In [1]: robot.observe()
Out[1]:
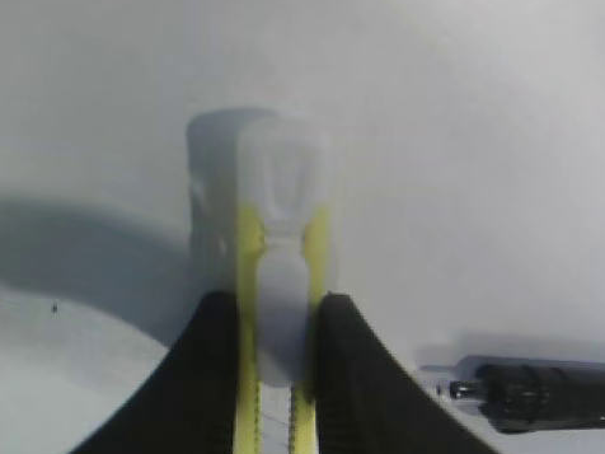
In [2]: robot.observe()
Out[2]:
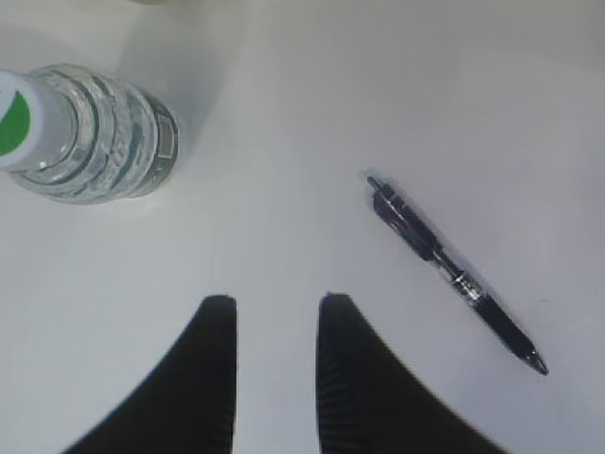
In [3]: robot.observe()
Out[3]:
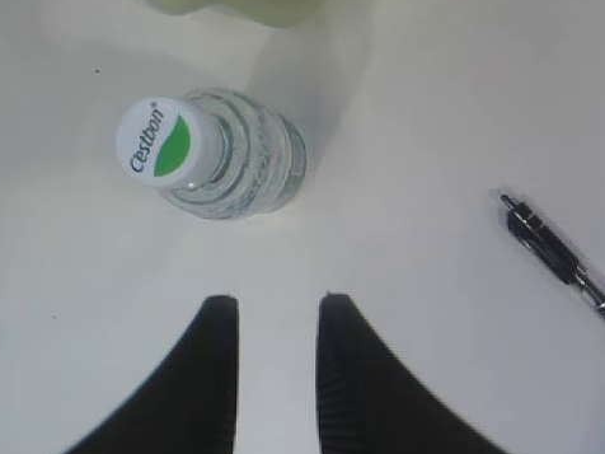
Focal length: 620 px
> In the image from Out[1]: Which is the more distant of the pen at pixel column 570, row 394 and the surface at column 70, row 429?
the pen at pixel column 570, row 394
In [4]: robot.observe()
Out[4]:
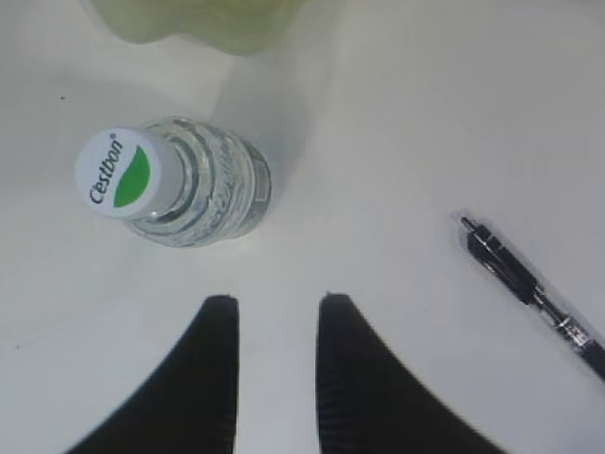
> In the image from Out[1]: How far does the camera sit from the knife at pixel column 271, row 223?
11.1 cm
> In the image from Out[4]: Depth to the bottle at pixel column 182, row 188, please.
22.4 cm
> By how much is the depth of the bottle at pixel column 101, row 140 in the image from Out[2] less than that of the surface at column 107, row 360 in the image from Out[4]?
16.7 cm
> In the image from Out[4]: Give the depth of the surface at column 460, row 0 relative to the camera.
36.1 cm
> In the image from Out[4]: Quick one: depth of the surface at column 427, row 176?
36.6 cm
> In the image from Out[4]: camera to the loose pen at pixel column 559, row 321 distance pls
35.6 cm
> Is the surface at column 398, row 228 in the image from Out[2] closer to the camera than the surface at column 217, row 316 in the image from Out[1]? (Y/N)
N
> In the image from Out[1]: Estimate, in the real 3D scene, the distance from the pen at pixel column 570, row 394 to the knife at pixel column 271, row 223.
8.0 cm
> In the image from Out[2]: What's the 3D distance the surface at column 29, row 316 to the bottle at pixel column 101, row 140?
19.1 cm
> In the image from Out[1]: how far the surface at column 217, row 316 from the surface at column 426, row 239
4.5 cm
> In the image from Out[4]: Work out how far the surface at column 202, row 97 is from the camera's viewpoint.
38.1 cm
